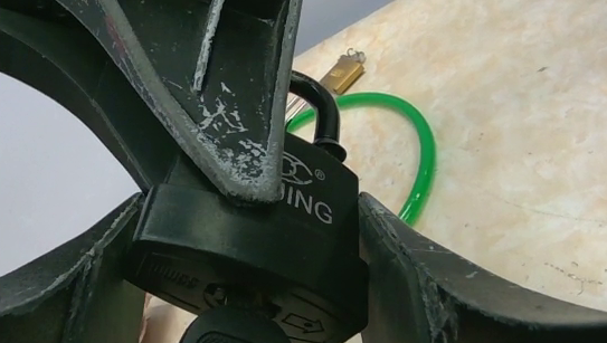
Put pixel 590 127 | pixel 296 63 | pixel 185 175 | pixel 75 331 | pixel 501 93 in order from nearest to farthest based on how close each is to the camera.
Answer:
1. pixel 75 331
2. pixel 185 175
3. pixel 590 127
4. pixel 501 93
5. pixel 296 63

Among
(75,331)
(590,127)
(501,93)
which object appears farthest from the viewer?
(501,93)

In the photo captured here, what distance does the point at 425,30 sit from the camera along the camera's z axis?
0.585 meters

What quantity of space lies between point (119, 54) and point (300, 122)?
1.679 ft

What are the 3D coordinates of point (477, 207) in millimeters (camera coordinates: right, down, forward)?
(127, 26, 372)

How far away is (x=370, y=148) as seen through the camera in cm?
50.3

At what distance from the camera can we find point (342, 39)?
720 mm

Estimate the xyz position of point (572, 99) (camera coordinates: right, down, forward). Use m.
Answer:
(0.200, -0.054, 0.381)

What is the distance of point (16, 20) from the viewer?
14.9cm

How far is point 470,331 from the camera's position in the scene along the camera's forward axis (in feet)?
0.231

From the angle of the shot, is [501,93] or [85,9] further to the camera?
[501,93]

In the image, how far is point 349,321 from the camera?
113mm

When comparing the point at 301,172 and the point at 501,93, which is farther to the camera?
the point at 501,93

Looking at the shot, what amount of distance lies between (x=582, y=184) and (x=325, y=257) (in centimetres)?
28.0

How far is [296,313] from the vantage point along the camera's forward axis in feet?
0.371

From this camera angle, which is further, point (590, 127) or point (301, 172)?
point (590, 127)

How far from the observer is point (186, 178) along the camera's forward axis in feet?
0.366

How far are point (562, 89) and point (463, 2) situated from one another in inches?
8.76

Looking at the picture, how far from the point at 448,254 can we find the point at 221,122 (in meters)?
0.059

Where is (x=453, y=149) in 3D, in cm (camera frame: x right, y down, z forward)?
(12.6, -2.0, 42.7)

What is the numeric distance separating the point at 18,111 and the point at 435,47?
59.3cm

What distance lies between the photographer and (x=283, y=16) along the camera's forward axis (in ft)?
0.477

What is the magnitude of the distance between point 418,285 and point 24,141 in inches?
29.07
